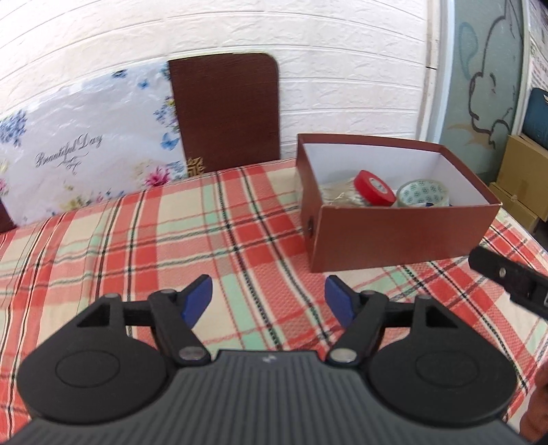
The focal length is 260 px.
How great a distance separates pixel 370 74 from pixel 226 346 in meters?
0.630

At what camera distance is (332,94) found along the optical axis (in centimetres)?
52.1

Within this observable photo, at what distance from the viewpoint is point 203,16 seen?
1.136 feet

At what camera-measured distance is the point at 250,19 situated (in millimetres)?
375

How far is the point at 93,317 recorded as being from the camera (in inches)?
2.91

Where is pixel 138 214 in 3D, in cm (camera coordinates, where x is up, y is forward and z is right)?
(1.0, 39.8, -21.7)

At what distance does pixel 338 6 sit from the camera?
0.394m

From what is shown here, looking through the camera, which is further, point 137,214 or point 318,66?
point 318,66

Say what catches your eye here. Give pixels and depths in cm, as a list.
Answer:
- white brick wall (343,68): 49.0 cm
- brown board (226,110): 45.1 cm
- printed tape roll (423,193): 36.1 cm
- floral bag (86,144): 38.2 cm
- red tape roll (373,188): 34.5 cm
- open brown box (404,233): 25.9 cm

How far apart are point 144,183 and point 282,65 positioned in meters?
0.368

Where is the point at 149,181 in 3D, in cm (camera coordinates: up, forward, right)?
(7.9, 47.7, -23.7)

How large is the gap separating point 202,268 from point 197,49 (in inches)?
15.10

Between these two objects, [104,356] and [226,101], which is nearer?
[104,356]

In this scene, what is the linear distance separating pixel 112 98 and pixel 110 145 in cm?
9.2

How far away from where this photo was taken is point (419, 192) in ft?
1.191

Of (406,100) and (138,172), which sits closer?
(138,172)

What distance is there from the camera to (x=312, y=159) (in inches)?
15.16

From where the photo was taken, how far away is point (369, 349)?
0.062 m
